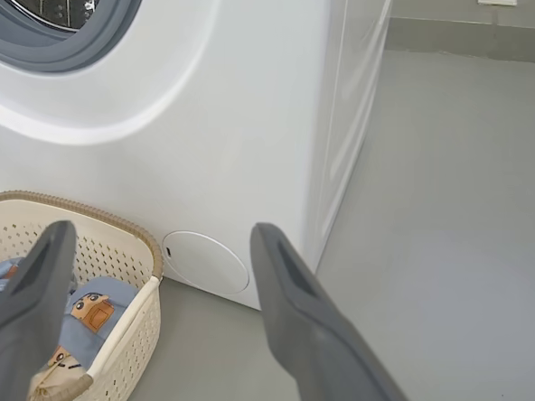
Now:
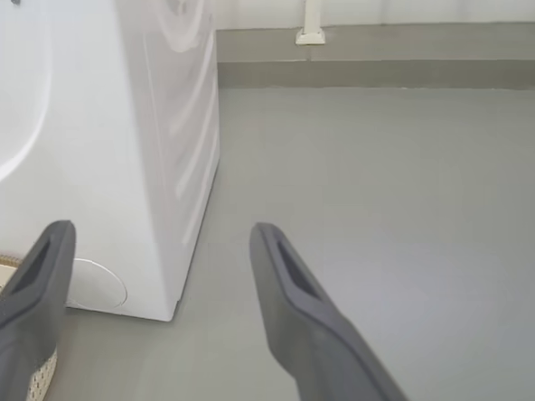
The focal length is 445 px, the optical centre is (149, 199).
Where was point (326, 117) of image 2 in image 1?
[507, 98]
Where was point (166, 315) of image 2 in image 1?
hidden
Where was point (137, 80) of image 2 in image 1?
[334, 23]
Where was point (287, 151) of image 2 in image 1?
[453, 134]
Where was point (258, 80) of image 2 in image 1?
[419, 44]
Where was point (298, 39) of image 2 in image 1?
out of view
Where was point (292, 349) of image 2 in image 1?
on the gripper
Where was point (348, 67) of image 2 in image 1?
out of view
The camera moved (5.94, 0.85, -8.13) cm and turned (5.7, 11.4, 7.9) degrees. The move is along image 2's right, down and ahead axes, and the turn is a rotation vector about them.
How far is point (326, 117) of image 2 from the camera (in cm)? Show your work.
Match in image 1: (507, 98)
Lens distortion: too large to triangulate
Estimated depth ≈ 102.9 cm
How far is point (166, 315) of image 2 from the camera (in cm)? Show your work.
Match in image 1: hidden, so can't triangulate
Estimated depth ≈ 60.2 cm
